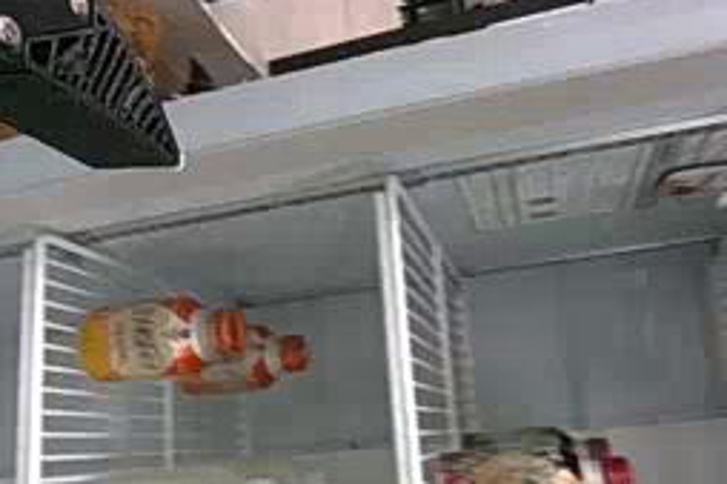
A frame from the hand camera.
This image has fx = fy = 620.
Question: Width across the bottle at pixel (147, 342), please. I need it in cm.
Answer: 5.9

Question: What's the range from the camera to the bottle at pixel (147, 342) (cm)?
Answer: 48.2

